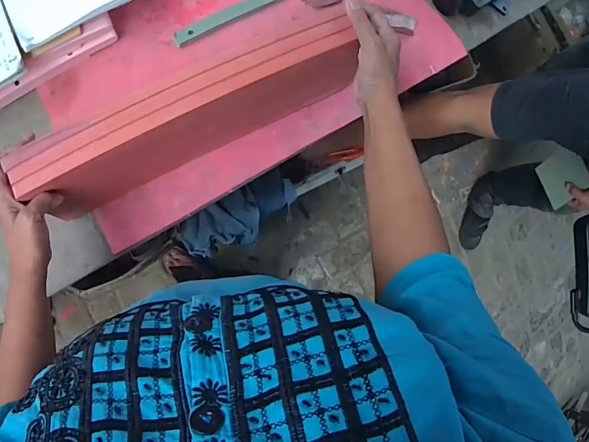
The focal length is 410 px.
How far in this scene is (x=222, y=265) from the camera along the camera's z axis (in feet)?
3.920

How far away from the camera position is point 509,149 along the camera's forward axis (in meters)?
1.476

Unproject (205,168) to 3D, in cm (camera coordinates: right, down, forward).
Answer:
(-11.1, -6.7, 50.1)

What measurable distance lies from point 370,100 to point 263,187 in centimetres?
38.6

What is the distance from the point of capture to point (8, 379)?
304 millimetres

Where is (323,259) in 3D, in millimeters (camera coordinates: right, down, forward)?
(95, 120, 1296)

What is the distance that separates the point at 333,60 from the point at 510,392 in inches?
16.56

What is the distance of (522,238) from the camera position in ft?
4.970

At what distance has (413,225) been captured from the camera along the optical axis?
37.9 centimetres

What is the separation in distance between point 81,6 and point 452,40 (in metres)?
0.565

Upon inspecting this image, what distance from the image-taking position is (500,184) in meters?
1.297

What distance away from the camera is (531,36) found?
4.764 ft

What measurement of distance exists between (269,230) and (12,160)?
3.043 ft

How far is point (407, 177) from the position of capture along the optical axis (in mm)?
388

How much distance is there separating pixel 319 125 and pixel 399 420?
425 millimetres

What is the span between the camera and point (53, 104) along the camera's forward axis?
0.452 m

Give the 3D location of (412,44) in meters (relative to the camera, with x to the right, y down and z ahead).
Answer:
(0.197, -0.266, 0.580)
